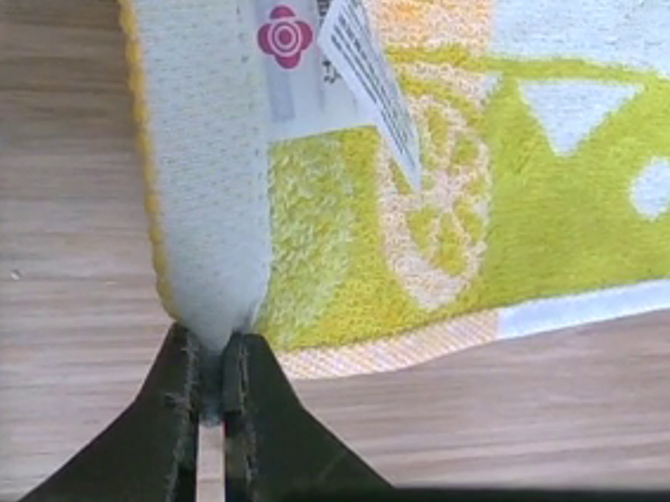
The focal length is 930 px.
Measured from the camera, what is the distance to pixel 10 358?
0.188 metres

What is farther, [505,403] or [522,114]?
[505,403]

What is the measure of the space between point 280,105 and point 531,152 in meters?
0.059

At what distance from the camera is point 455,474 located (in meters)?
0.257

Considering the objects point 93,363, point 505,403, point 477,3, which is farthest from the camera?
point 505,403

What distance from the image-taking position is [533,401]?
0.249 meters

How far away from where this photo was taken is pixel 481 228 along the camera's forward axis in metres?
0.204

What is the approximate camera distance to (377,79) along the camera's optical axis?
0.570ft

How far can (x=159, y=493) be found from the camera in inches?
3.19

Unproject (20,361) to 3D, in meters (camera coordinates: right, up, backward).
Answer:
(-0.066, -0.023, -0.189)

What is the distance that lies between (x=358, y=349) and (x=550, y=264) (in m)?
0.048

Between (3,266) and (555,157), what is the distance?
0.115 m

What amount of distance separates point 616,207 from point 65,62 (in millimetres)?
126

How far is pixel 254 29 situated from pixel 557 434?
158mm

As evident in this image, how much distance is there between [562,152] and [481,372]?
6.3 centimetres

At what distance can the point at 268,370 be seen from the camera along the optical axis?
0.402ft

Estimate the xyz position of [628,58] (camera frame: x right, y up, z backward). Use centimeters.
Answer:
(5.9, 3.9, -19.3)

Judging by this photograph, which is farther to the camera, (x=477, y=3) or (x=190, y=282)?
(x=477, y=3)

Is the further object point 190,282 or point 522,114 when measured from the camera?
point 522,114

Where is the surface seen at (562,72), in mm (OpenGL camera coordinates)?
(45, 36, -189)

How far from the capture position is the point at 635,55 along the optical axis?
19.3 cm

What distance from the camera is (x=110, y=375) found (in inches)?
7.84

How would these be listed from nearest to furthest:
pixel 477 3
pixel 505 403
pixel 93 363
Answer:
pixel 477 3
pixel 93 363
pixel 505 403
